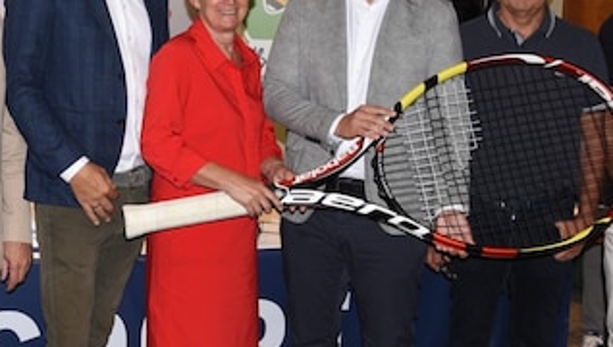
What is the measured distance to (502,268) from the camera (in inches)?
122

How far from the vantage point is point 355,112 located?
2552 millimetres

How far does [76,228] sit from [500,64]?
117 cm

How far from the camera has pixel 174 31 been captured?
559 centimetres

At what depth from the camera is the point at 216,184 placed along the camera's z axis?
256 centimetres

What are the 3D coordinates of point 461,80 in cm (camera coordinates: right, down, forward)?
(42, -26, 286)

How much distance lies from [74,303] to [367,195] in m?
0.84

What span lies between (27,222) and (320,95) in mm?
862

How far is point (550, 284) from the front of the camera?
309cm

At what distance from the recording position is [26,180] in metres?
2.70

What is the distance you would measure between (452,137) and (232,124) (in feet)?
1.94

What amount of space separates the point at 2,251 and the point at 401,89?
1.15m

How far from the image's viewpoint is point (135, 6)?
110 inches

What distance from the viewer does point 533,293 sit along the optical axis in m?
3.10

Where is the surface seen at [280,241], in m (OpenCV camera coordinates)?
(-0.08, 0.21, 3.18)

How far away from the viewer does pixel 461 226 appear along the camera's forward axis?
2789mm

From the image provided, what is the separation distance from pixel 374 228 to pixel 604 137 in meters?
0.73

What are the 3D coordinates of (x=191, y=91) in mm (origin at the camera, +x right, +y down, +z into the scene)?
(-294, -210, 2627)
